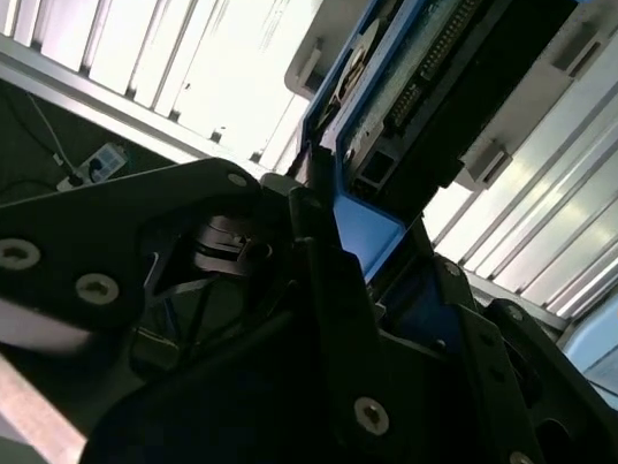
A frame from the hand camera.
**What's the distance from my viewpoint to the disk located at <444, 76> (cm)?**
10.5 centimeters, roughly.

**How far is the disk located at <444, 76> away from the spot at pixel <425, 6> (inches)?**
They're about 1.3 inches apart.

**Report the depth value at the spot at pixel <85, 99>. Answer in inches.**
About 15.6 inches from the camera.

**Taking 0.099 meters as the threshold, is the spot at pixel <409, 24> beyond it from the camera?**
Yes.

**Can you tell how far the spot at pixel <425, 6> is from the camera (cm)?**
Maybe 12.4 centimeters.

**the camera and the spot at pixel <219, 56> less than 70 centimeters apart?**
Yes.

